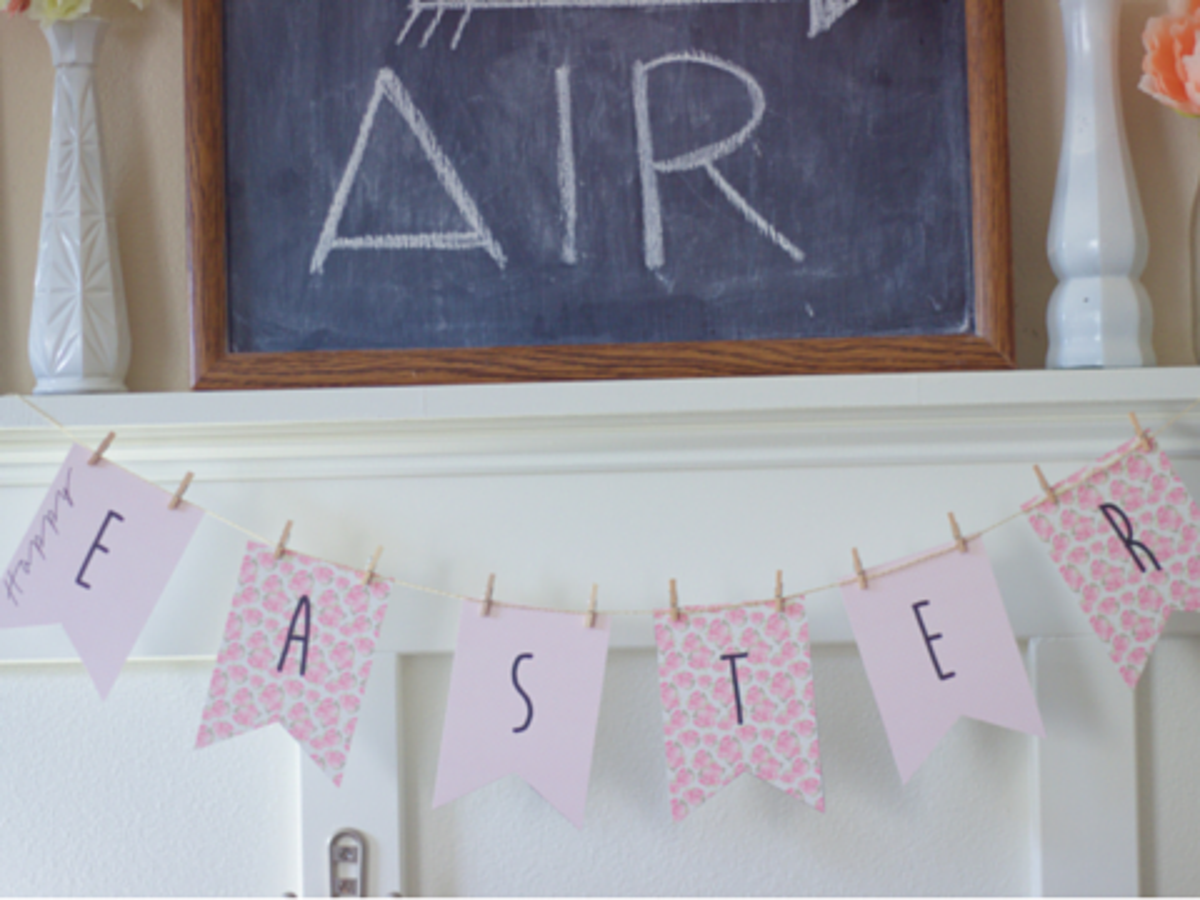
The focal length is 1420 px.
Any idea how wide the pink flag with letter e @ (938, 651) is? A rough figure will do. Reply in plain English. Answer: The span of the pink flag with letter e @ (938, 651) from edge to edge is 9 centimetres.
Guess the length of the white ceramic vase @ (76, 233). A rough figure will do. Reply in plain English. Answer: The maximum extent of the white ceramic vase @ (76, 233) is roughly 24 centimetres.
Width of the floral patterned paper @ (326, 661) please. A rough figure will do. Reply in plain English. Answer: Measured across, the floral patterned paper @ (326, 661) comes to 9 centimetres.
